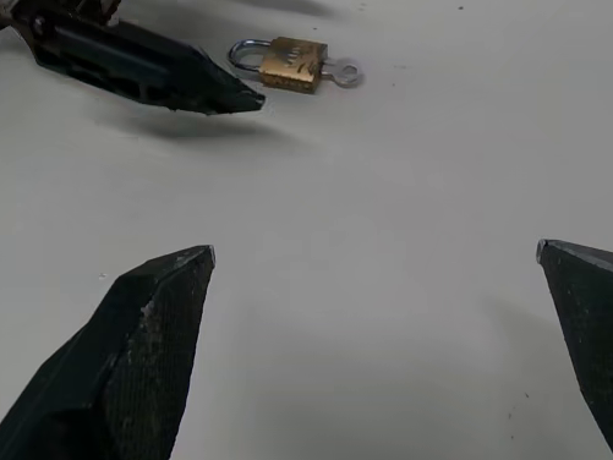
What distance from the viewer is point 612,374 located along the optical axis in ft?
0.246

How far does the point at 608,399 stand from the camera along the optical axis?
7.6cm

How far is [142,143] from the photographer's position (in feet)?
0.605

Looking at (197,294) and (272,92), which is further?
(272,92)

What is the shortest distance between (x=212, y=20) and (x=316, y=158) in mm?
90

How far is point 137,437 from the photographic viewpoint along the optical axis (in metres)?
0.067

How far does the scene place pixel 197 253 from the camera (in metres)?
0.096

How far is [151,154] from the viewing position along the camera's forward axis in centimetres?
18.2

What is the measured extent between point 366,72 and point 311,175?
0.184 feet

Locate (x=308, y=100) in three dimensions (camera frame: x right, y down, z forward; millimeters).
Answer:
(1, -52, 192)

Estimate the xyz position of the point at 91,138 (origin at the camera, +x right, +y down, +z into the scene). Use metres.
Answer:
(-0.082, -0.035, 0.186)

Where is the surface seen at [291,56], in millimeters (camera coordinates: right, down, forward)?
(-6, -72, 198)

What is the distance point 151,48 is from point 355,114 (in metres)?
0.078

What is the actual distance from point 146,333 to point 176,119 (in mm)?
136

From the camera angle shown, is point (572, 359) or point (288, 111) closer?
point (572, 359)

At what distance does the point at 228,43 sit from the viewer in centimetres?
20.8

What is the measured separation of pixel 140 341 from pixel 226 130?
0.130m

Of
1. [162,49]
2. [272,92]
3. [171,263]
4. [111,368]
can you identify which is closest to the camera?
[111,368]

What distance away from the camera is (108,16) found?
182mm

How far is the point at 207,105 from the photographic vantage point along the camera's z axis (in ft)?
0.568

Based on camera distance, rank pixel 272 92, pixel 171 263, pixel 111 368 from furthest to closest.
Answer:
pixel 272 92 → pixel 171 263 → pixel 111 368

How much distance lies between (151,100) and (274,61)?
2.13 inches

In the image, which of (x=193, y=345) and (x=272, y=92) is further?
(x=272, y=92)
